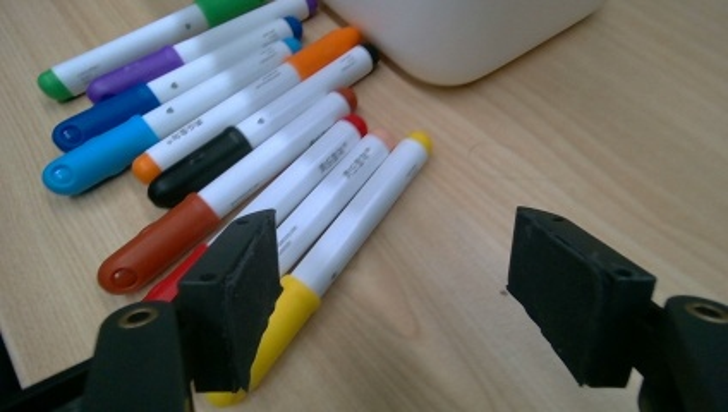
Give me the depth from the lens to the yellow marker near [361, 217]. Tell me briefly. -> I'd say 15.3 centimeters.
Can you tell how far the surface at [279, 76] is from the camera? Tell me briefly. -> The camera is 18.5 centimeters from the surface at [279, 76].
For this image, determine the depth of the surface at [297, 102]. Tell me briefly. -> Roughly 17.9 centimeters from the viewpoint.
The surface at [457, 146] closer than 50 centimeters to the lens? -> Yep.
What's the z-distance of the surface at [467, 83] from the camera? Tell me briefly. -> The surface at [467, 83] sits about 20.8 centimeters away.
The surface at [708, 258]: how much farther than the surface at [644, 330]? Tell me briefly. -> The gap is 9.5 centimeters.
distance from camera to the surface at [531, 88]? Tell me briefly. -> It's roughly 20.7 centimeters from the lens.
